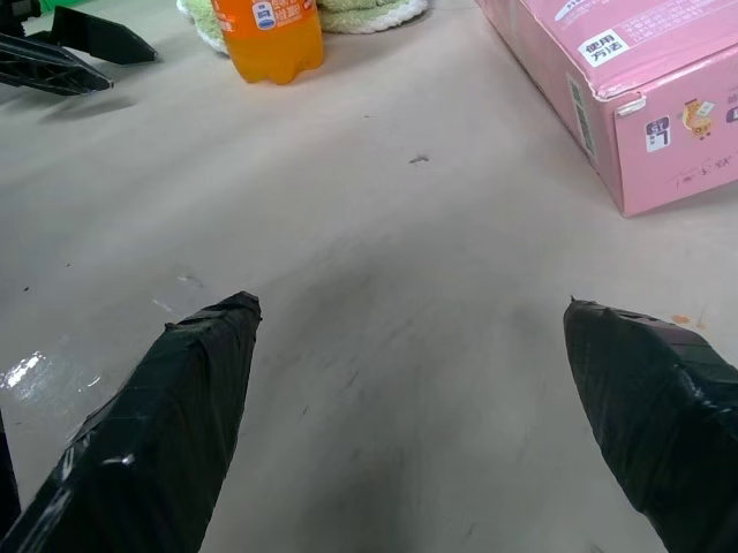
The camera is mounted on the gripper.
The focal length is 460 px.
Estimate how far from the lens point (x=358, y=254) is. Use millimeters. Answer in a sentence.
In this image, the depth of point (x=358, y=254) is roughly 166 mm.
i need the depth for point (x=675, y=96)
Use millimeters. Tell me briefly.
The picture puts point (x=675, y=96) at a depth of 133 mm.
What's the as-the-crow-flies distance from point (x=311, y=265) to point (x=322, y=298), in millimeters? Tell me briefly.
As the crow flies, point (x=311, y=265) to point (x=322, y=298) is 17 mm.
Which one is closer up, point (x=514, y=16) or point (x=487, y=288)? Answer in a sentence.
When point (x=514, y=16) and point (x=487, y=288) are compared by distance to the camera, the closer is point (x=487, y=288).
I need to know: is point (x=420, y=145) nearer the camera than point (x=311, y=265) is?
no
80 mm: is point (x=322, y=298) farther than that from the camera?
yes
